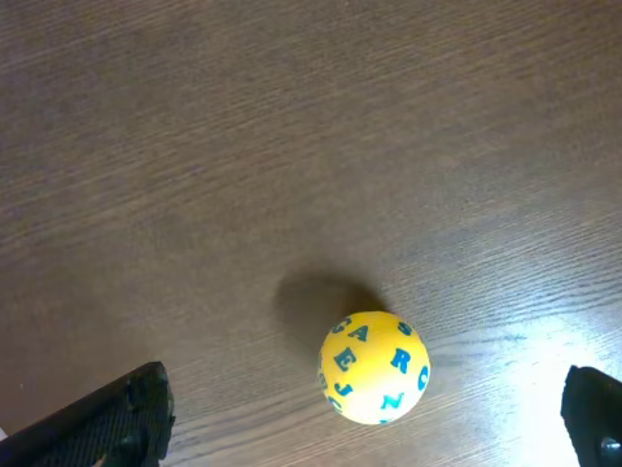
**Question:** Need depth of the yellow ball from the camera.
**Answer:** About 22.7 cm

